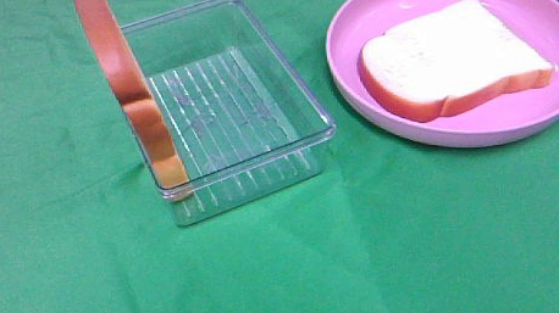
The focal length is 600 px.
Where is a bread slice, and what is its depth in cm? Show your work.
Location: (452, 59)
Endpoints: (365, 87), (518, 38)
Span in the image = sqrt((518 - 365)**2 + (87 - 38)**2) = 161 px
True span ~ 13.5 cm
Distance from the camera = focal length * true span / span in the image = 600 * 13.5 / 161 = 50.3 cm
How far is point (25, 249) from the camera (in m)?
0.436
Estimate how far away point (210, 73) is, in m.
0.539
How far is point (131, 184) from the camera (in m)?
0.466
